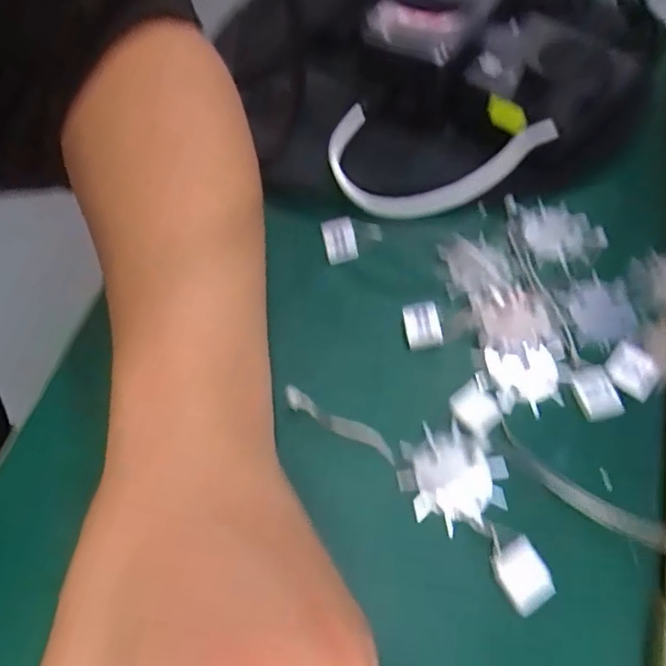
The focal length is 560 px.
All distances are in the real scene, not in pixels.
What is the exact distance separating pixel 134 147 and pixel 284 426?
0.14m

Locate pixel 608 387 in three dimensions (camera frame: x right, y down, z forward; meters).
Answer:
(0.118, 0.023, 0.240)

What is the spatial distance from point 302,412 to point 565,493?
10.6 centimetres

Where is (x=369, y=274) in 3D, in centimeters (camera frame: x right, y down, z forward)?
(1.8, -2.9, 28.1)

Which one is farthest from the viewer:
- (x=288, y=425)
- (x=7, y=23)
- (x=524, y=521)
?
(x=7, y=23)

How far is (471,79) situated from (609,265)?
127 millimetres

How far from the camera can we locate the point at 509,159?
0.26 m

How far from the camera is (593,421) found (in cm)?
23.3

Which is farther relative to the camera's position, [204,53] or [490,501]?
[204,53]

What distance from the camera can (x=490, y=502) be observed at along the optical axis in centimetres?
21.1

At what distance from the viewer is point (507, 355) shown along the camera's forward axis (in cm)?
24.9

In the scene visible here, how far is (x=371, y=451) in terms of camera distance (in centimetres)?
22.6

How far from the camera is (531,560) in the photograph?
0.20 metres

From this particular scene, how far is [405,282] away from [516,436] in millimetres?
91

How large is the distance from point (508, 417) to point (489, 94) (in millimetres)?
185

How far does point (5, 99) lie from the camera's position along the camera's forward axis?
0.25 m

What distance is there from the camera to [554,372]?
0.24 m

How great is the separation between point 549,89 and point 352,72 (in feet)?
0.35

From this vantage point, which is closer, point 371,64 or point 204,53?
point 204,53

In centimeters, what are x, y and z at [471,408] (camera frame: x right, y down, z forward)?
(5.8, 3.1, 23.3)

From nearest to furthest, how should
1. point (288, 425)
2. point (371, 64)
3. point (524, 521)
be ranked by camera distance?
1. point (524, 521)
2. point (288, 425)
3. point (371, 64)

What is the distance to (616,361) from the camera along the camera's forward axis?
24.3 centimetres
